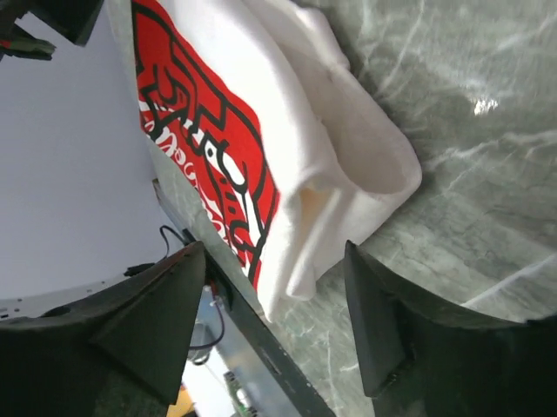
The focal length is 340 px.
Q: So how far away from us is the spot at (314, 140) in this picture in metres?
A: Estimated at 0.158 metres.
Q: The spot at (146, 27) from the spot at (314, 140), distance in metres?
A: I get 0.213 metres.
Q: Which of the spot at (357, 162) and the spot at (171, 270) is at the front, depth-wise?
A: I'd say the spot at (171, 270).
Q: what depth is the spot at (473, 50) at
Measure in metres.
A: Roughly 0.124 metres from the viewpoint.
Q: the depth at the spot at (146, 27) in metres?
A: Its depth is about 0.280 metres.
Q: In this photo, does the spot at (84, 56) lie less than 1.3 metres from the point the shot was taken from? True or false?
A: True
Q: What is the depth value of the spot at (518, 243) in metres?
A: That's 0.139 metres.
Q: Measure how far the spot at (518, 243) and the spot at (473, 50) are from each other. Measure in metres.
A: That's roughly 0.078 metres.
